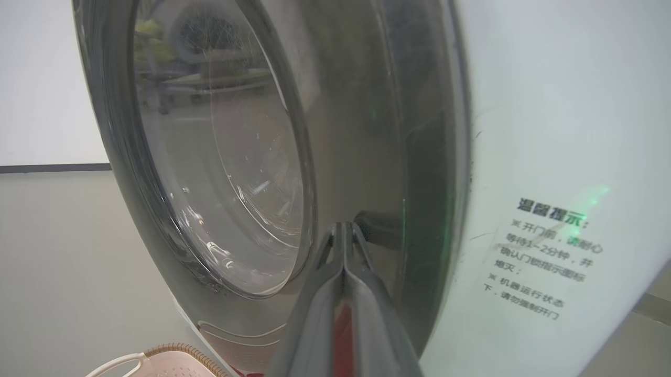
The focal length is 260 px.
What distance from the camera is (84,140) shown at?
1221 millimetres

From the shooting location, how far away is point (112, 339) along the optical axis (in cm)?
52.9

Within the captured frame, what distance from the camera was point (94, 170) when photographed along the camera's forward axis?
4.374 feet

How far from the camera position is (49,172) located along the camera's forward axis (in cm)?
128.7

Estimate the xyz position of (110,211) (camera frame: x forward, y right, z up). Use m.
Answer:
(1.005, -0.888, -0.102)

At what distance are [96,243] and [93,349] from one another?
0.448 metres

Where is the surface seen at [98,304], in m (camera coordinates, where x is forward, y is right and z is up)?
(0.609, -0.577, -0.294)

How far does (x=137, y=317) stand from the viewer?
57.8cm

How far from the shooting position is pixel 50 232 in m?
0.860

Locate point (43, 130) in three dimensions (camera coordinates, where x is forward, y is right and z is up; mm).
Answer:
(1149, -1368, 264)

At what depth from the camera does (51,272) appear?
695 mm

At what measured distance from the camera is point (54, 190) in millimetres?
1124

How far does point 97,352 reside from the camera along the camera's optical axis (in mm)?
501

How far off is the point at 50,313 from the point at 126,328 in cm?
21.1

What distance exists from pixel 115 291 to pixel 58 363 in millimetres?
194
